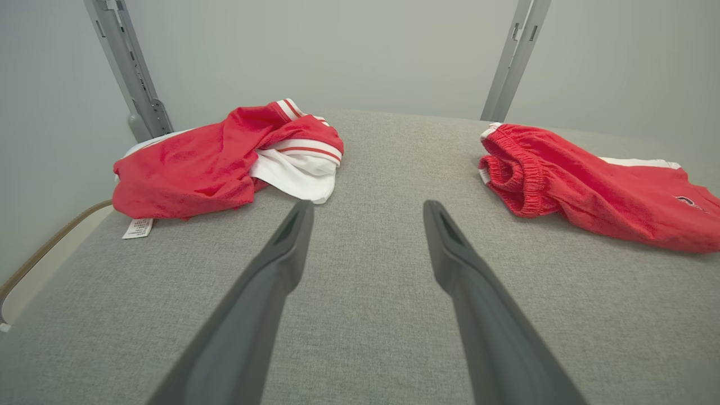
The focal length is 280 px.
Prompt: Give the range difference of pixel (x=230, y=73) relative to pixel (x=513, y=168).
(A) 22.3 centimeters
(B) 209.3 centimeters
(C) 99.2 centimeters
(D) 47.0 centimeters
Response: (D)

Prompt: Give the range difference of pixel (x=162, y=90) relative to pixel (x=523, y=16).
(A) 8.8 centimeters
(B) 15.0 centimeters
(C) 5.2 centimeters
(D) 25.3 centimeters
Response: (B)

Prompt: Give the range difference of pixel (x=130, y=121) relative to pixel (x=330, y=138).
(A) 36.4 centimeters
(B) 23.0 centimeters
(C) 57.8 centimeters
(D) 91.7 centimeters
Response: (A)

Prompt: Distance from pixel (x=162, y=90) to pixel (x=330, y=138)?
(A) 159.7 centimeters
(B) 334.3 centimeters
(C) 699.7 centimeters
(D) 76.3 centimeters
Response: (D)

